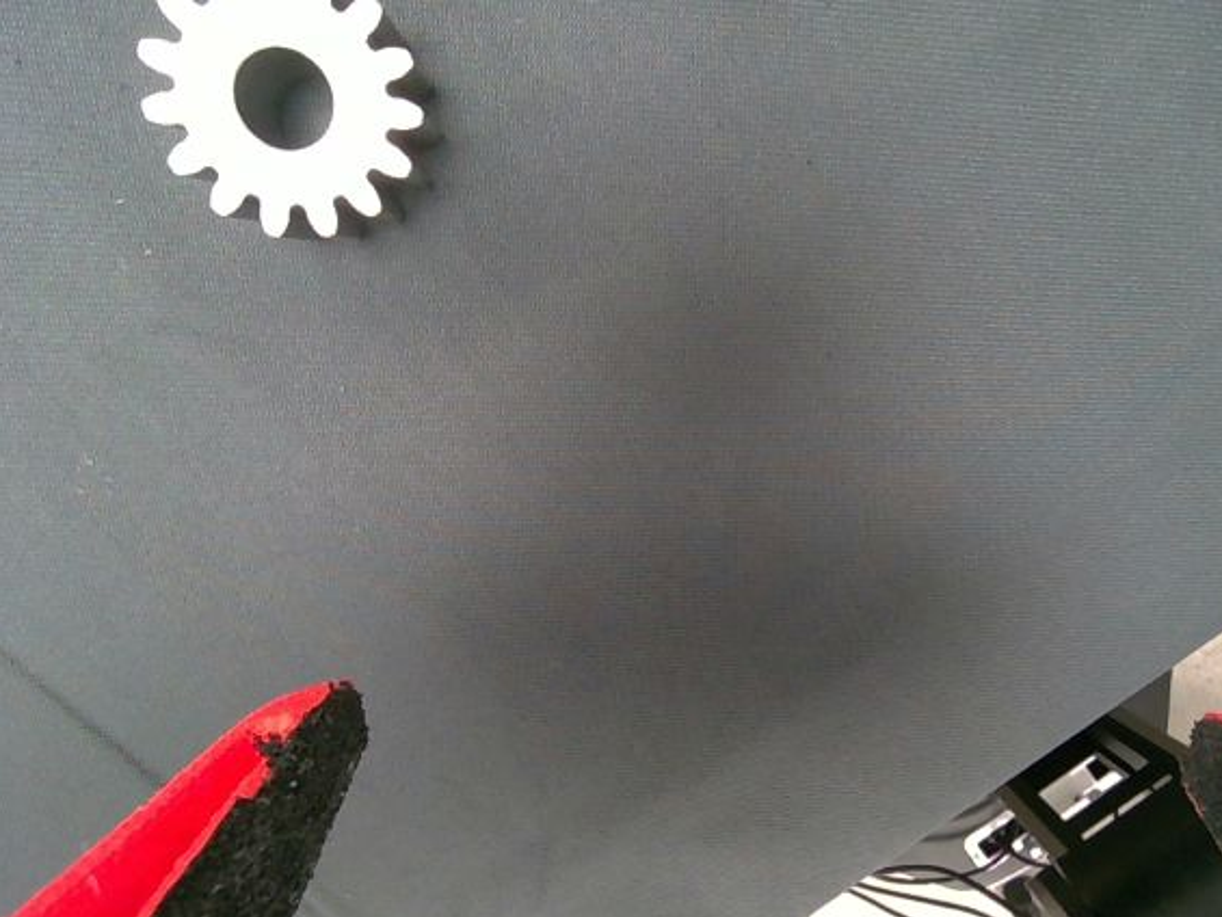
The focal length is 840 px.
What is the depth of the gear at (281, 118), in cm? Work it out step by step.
True size ≈ 4.1 cm
Edges: (148, 118), (422, 118)
Size in the image = 422 − 148 = 274 px
Depth = focal length × true size ÷ size in the image = 840 × 4.1 ÷ 274 = 12.6 cm
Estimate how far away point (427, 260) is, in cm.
16.3
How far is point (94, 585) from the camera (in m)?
0.17
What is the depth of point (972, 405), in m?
0.19
